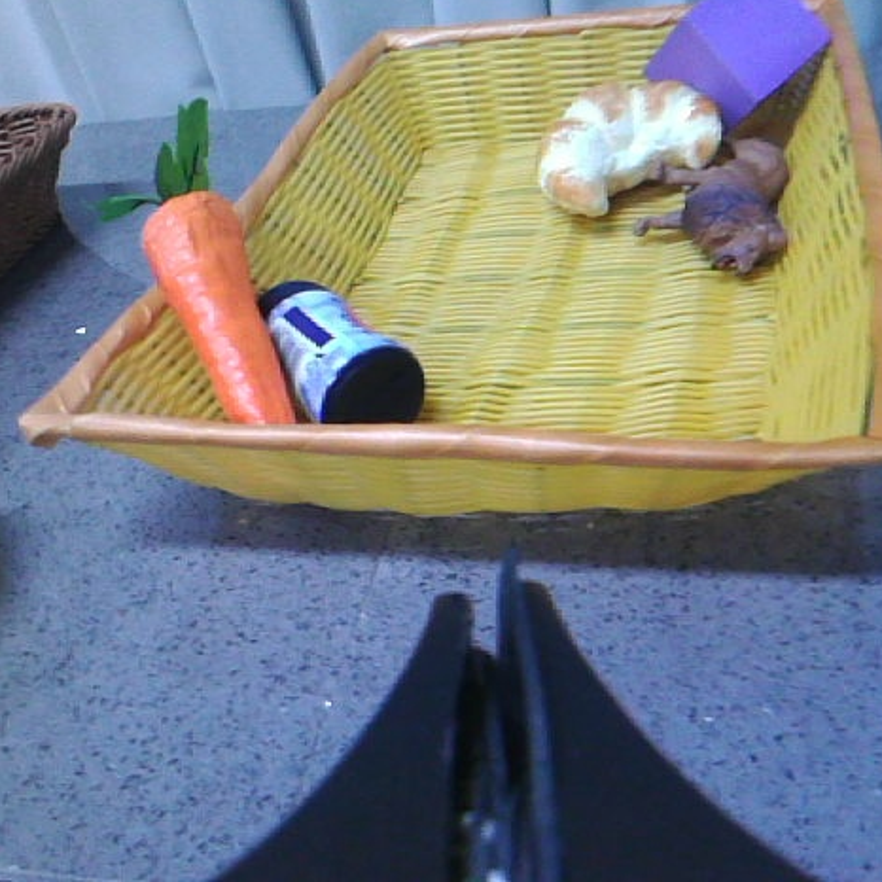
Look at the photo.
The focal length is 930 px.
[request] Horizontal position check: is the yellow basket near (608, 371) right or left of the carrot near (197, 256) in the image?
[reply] Right
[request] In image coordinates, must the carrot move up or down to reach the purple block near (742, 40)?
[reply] Up
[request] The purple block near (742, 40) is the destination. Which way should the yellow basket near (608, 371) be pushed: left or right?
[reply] Right
